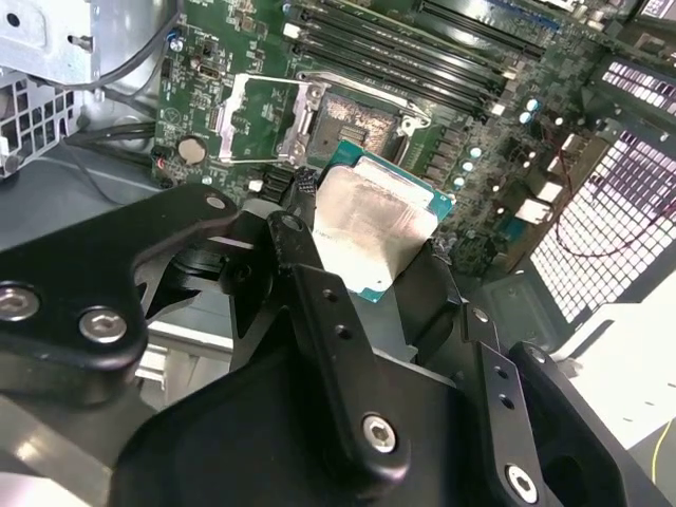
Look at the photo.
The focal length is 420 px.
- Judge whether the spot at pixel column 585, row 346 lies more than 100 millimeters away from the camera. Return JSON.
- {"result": true}
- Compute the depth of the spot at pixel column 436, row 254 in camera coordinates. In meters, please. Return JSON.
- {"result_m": 0.143}
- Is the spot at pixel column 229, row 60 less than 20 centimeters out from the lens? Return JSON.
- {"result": false}
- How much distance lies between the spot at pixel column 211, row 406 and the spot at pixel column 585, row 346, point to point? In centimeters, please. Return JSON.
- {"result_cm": 26.1}
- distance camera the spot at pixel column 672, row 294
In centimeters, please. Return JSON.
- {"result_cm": 21.2}
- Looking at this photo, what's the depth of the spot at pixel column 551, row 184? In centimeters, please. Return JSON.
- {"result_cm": 30.7}
